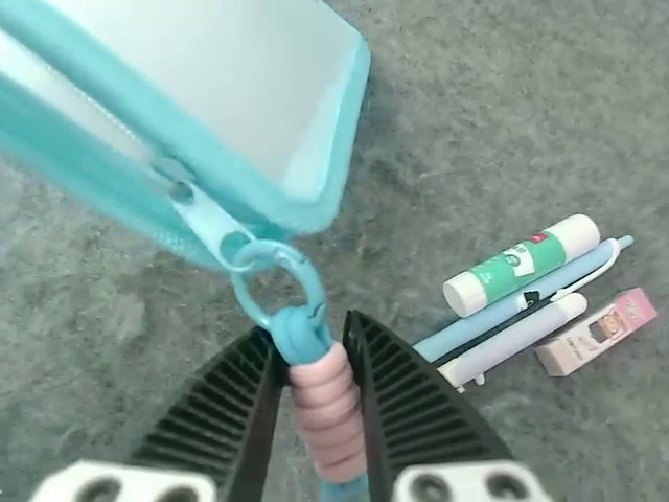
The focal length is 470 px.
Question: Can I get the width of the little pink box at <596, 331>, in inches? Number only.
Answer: 0.7

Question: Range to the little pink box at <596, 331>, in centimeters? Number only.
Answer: 22.8

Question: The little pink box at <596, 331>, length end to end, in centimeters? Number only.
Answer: 6.5

